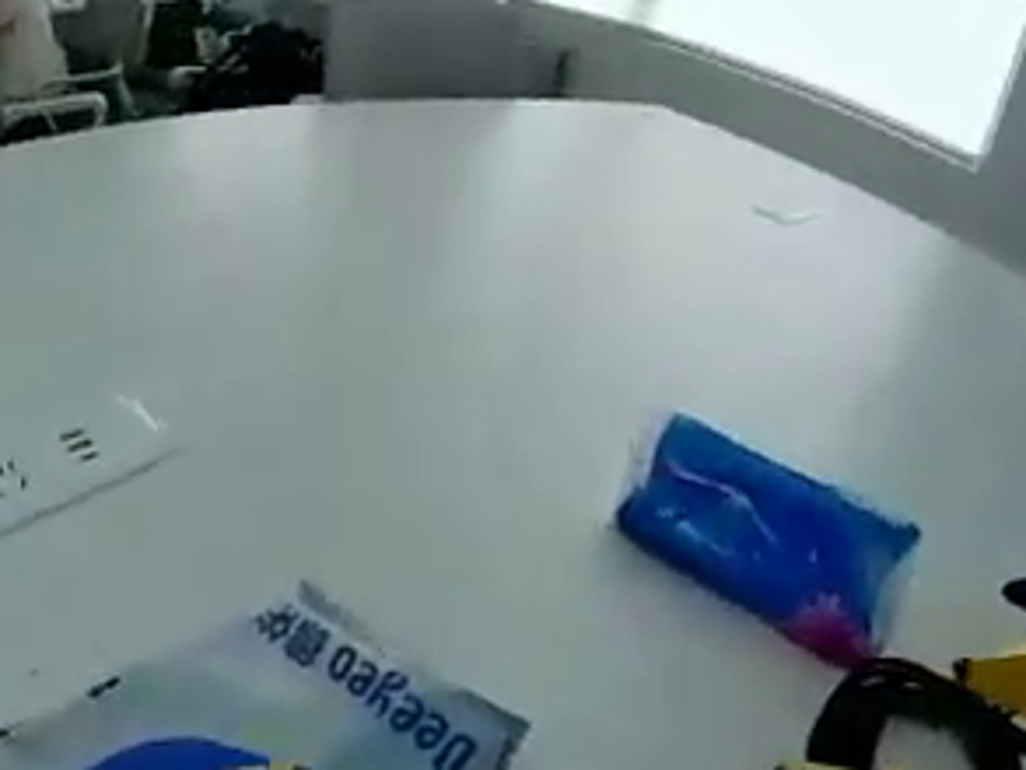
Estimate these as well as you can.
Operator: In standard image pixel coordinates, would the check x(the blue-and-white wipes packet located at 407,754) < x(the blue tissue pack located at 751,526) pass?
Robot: yes
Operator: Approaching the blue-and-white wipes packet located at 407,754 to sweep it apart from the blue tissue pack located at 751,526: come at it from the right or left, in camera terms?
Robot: right
